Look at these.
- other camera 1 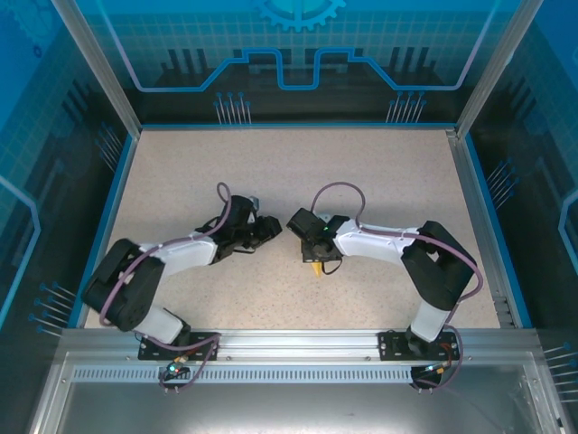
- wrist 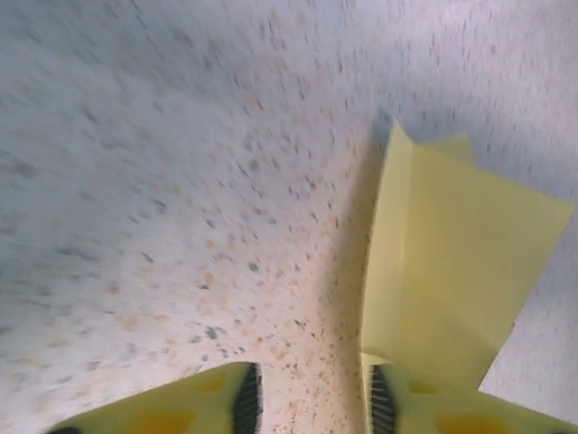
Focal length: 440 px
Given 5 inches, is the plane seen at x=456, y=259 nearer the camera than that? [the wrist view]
nope
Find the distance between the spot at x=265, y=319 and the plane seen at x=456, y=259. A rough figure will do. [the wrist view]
I'd say 4 inches.
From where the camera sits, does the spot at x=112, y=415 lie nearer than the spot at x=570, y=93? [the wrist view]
yep
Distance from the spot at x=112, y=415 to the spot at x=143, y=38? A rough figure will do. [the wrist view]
roughly 4 inches
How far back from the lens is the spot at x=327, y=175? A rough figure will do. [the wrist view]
Maybe 7 inches.
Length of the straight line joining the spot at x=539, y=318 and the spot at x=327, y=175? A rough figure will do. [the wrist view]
Looks like 11 inches.
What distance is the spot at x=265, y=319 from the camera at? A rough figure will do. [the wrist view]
About 6 inches.
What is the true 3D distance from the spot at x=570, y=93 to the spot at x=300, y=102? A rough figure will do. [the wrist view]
Approximately 13 inches.
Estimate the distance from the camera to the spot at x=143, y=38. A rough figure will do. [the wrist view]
That's 5 inches.
